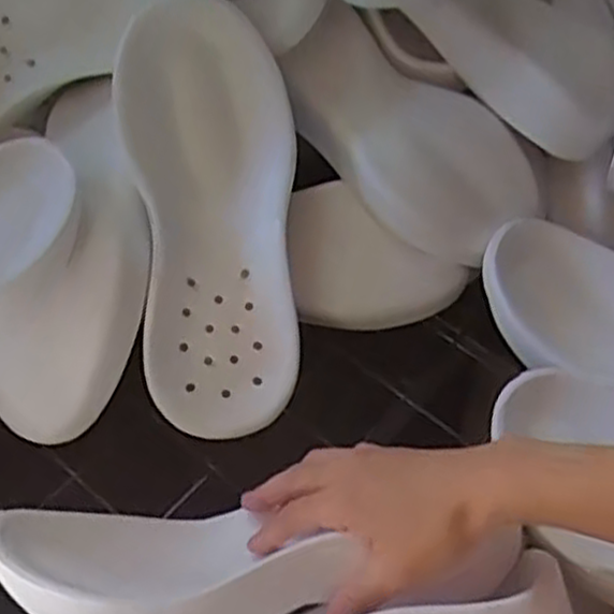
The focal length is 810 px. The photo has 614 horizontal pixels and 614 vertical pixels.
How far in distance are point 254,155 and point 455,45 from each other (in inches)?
7.23

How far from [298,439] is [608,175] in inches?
12.08

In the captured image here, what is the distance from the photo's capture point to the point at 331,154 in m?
0.638

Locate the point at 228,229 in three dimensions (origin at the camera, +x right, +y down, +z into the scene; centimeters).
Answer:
(-5.7, -5.6, 58.7)

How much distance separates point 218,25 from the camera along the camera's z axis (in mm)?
557

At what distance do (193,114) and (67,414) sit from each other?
228mm

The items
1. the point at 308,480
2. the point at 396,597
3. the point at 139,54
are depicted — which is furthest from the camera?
the point at 139,54

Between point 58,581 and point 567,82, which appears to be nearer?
point 58,581

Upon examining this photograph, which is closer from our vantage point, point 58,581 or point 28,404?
point 58,581

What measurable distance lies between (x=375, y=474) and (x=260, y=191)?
24.5cm

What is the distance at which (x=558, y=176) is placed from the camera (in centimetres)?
62.7

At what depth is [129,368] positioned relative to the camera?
584mm

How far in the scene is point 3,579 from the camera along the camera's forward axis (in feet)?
1.452

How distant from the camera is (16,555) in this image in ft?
1.471

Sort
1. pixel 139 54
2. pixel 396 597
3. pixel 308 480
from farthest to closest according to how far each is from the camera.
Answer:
pixel 139 54
pixel 308 480
pixel 396 597

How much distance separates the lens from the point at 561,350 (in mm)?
557

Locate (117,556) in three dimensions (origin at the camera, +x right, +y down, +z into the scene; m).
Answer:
(-0.112, 0.147, 0.493)

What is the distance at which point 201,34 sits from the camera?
0.557m

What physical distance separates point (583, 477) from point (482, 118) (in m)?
0.311

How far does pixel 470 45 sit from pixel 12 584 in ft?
1.566

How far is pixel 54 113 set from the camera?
68.3 cm

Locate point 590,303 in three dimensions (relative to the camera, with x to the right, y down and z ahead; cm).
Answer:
(20.3, -0.3, 57.4)

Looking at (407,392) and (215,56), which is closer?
(215,56)
